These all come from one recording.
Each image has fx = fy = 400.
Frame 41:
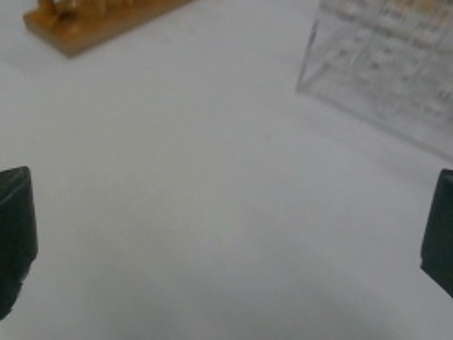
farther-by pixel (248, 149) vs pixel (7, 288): 19.2 cm
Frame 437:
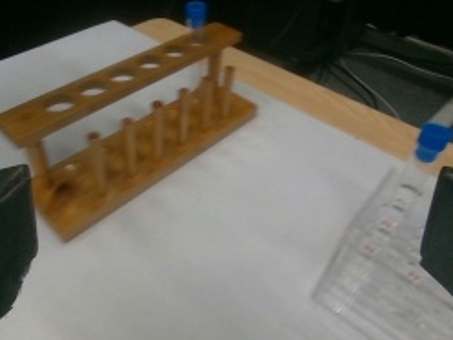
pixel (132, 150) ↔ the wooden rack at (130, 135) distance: 1.6 cm
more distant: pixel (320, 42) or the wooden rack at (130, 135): Pixel (320, 42)
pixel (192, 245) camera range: 30.5 cm
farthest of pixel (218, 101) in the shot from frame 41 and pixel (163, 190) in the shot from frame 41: Pixel (218, 101) in the shot from frame 41
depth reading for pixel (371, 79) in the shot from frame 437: 177.4 cm
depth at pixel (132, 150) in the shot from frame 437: 31.0 cm
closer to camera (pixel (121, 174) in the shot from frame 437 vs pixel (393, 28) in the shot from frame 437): Pixel (121, 174) in the shot from frame 437
